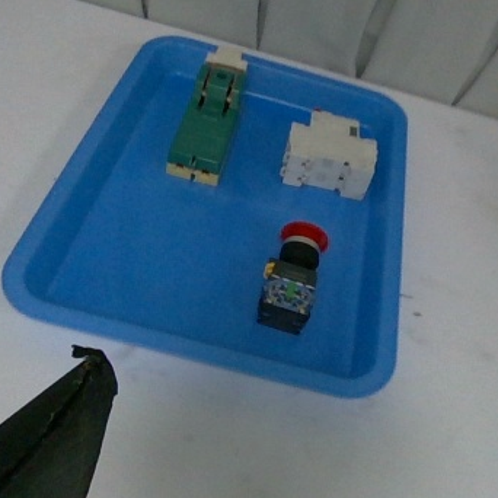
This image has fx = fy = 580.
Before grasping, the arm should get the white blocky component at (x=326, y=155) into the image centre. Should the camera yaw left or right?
Right

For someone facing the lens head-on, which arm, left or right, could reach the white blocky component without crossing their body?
Left

